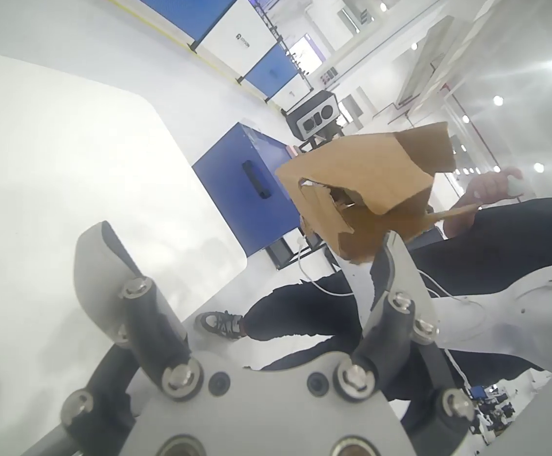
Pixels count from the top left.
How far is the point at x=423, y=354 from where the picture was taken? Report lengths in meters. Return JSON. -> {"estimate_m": 0.08}
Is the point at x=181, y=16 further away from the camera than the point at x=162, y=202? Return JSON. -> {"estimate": true}
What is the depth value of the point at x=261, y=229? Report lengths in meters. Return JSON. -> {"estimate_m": 0.79}
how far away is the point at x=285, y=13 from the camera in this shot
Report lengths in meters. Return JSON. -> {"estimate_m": 5.29}
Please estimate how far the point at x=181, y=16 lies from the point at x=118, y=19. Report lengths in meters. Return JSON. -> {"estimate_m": 0.99}
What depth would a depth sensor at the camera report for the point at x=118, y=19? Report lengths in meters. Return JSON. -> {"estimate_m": 2.10}
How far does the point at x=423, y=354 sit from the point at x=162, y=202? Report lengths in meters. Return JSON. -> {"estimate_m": 0.55}
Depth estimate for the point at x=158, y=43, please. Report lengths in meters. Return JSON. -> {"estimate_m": 2.55}
